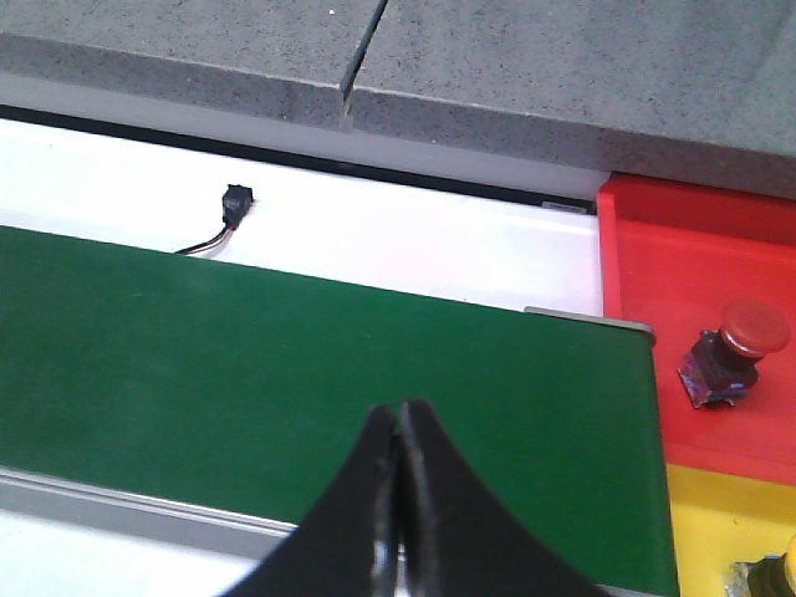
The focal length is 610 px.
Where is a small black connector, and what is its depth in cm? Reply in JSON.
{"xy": [239, 198], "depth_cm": 50.6}
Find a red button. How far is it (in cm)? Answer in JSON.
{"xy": [755, 328], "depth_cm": 36.4}
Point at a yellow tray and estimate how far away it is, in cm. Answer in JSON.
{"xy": [730, 519], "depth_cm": 36.6}
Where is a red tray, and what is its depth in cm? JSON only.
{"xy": [687, 249], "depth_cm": 51.1}
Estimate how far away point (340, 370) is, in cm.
34.1
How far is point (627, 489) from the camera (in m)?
0.307
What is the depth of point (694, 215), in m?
0.510
